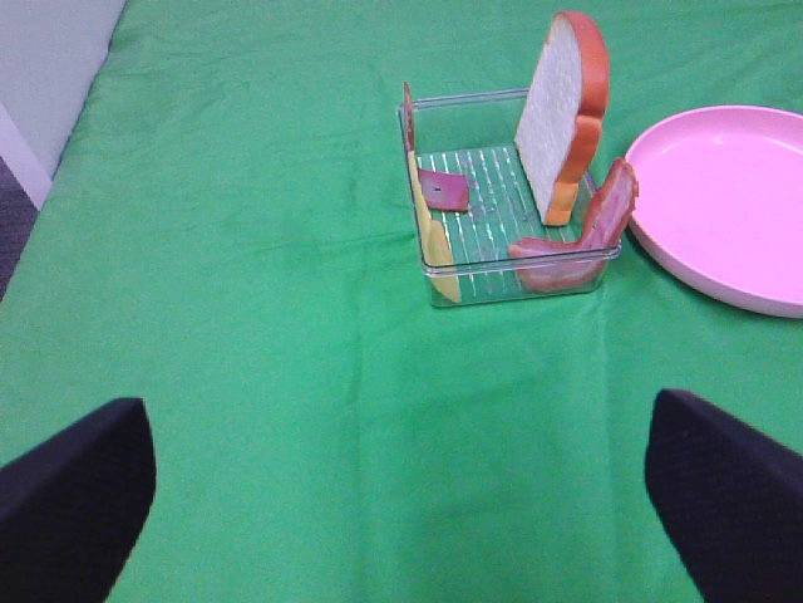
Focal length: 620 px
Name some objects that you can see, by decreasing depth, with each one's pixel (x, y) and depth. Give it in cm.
1. pink plate: [719, 206]; 49.1 cm
2. bread slice: [560, 126]; 44.4 cm

